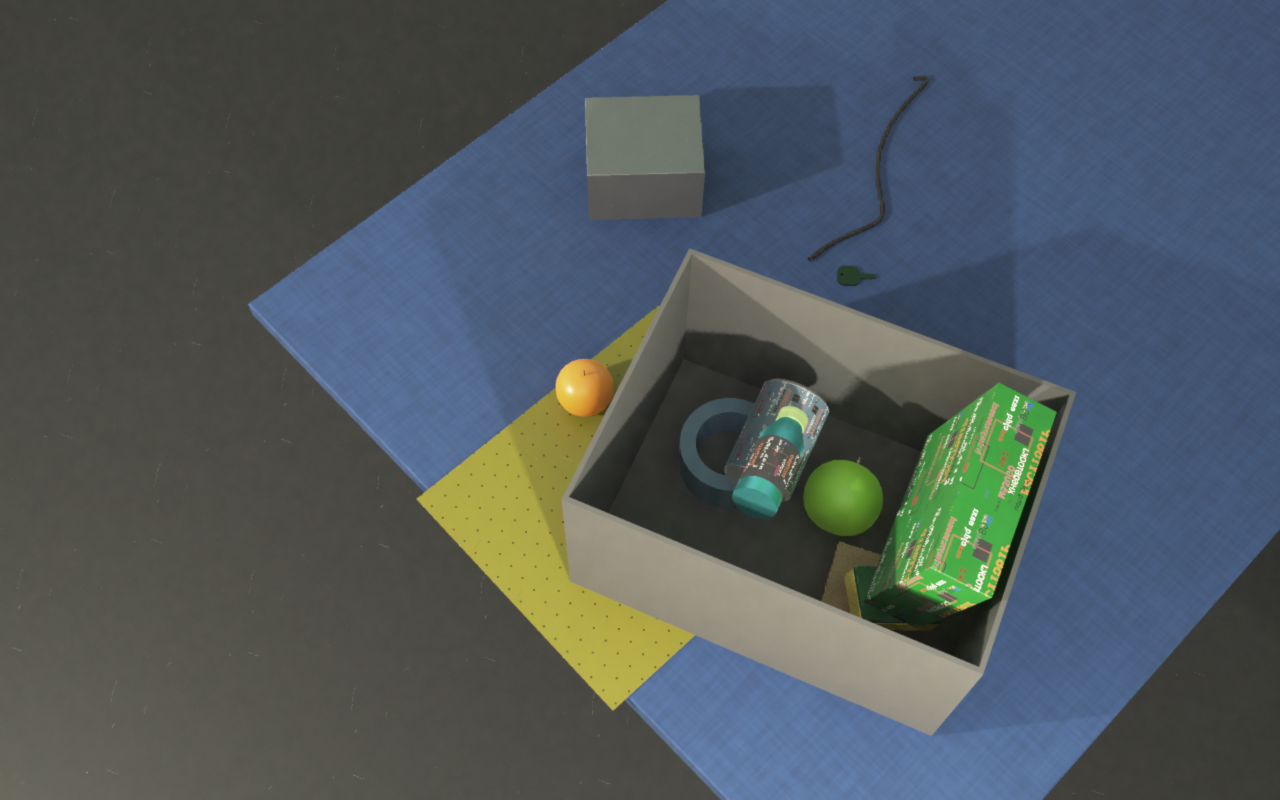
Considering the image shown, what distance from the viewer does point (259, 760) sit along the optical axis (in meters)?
2.02

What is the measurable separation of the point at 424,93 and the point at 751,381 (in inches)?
52.55

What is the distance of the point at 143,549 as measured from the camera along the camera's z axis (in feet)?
7.12

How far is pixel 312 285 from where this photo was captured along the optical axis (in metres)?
1.59

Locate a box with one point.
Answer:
[961, 509]

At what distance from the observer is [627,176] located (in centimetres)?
156.5

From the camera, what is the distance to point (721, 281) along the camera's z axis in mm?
1375

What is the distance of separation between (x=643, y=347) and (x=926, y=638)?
0.43 metres

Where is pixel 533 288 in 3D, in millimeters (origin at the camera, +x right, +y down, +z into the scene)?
(-126, -132, 1594)

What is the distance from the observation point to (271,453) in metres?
2.25

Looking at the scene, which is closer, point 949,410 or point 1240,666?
point 949,410

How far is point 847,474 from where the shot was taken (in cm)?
139.3

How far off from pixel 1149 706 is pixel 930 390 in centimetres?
96.5

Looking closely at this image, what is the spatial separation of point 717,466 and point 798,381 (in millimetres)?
129

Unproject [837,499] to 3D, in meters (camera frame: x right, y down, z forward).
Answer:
(0.202, 0.102, 1.385)

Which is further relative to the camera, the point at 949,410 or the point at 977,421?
the point at 949,410

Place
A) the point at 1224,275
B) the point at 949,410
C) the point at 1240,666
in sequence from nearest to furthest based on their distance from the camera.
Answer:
1. the point at 949,410
2. the point at 1224,275
3. the point at 1240,666

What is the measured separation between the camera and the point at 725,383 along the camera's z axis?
1.53m
